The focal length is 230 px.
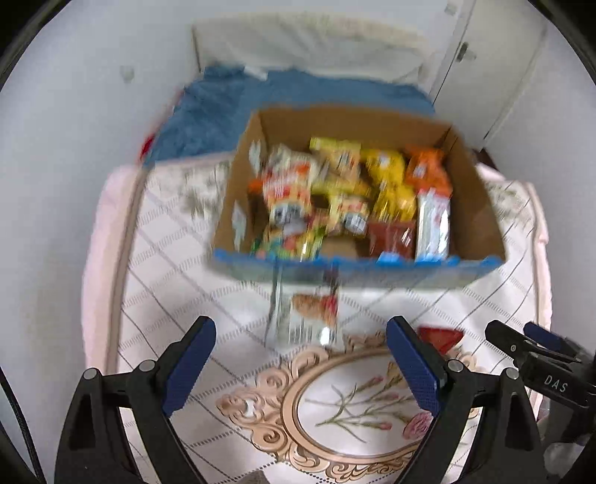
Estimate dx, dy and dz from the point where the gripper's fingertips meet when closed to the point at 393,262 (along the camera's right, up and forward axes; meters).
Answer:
(0.082, 0.025, 0.054)

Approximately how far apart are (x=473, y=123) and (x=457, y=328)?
2.127m

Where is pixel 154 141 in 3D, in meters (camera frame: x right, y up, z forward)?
(-0.618, 0.470, 0.758)

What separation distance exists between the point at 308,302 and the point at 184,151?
0.838m

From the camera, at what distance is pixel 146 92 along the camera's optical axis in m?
0.659

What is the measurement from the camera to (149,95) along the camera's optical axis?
68.1 centimetres

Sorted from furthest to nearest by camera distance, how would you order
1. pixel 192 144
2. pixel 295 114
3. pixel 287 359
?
pixel 192 144 > pixel 295 114 > pixel 287 359

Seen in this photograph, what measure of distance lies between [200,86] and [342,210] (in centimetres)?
122.7

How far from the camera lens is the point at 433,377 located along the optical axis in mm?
61

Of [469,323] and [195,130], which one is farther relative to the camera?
[195,130]

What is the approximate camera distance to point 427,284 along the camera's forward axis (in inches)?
9.82

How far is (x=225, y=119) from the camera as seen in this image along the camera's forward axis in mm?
893

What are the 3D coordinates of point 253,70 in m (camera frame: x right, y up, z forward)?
(-0.271, 1.091, 1.046)

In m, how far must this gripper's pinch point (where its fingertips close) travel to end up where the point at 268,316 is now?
0.163

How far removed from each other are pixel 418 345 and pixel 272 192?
0.745ft

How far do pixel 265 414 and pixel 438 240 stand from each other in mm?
311

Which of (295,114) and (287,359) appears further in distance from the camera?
(295,114)

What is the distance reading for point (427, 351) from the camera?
0.075 metres

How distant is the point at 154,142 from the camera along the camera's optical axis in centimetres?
75.6

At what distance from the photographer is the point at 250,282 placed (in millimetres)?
295

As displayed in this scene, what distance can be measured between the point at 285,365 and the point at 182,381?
0.203 meters

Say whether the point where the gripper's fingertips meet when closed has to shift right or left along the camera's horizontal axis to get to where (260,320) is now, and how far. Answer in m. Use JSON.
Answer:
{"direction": "left", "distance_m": 0.046}

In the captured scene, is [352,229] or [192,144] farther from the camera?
[192,144]

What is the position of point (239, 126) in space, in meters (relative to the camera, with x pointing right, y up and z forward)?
(-0.258, 0.549, 0.878)

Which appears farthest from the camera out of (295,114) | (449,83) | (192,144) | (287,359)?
(449,83)

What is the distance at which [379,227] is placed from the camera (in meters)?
0.282

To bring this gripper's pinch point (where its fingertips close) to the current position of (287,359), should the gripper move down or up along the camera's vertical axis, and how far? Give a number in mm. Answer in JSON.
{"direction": "down", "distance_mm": 97}
